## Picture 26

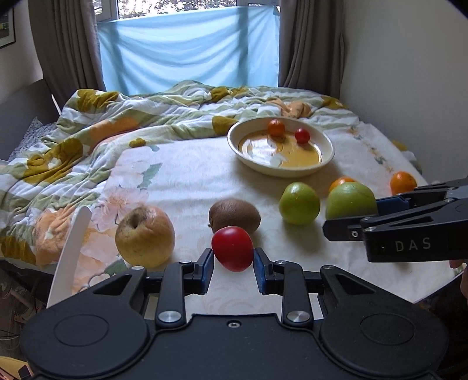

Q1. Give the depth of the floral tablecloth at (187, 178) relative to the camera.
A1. Approximately 348 millimetres.

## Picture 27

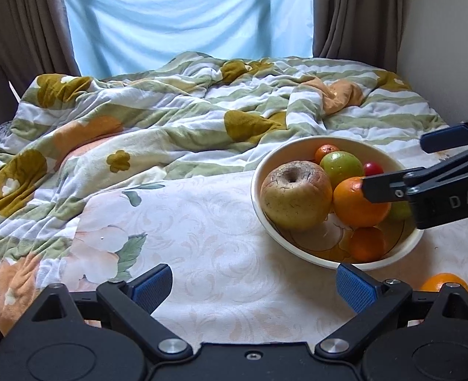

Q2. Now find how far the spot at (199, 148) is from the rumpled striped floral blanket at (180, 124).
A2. Close to 99 millimetres.

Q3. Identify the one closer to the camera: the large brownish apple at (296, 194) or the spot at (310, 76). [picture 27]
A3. I'd say the large brownish apple at (296, 194).

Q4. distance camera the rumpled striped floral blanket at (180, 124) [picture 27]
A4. Looks like 731 millimetres.

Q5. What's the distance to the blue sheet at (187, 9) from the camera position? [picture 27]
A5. Its depth is about 1155 millimetres.

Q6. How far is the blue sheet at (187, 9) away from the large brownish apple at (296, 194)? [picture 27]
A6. 1331 millimetres or so.

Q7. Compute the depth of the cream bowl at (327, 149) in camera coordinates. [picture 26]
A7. 370 millimetres, roughly.

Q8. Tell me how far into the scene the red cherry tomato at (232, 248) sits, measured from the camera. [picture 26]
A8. Approximately 140 millimetres.

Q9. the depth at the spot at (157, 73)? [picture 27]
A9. The spot at (157, 73) sits about 1069 millimetres away.

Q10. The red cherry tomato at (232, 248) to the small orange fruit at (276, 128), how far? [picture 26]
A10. Close to 340 millimetres.

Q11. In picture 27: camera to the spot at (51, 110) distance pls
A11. I'd say 808 millimetres.

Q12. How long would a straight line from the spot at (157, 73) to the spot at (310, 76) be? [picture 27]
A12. Roughly 629 millimetres in a straight line.

